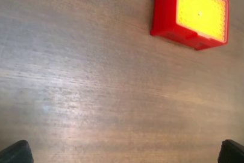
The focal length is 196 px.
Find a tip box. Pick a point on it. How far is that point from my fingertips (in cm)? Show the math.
Where the fingertips would meet: at (120, 152), depth ≈ 9.6 cm
Tip box: at (192, 14), depth ≈ 29.8 cm
Forward = object depth - fingertip depth = 29.8 - 9.6 = 20.2 cm
Right of the fingertips ≈ 11.0 cm
Down from the fingertips ≈ -13.6 cm
Straight-line distance = sqrt(forward^2 + right^2 + down^2) = sqrt(20.2^2 + 11.0^2 + (-13.6)^2) = 26.7 cm
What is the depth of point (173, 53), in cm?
35.2
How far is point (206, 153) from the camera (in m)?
0.38
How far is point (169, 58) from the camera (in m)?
0.35
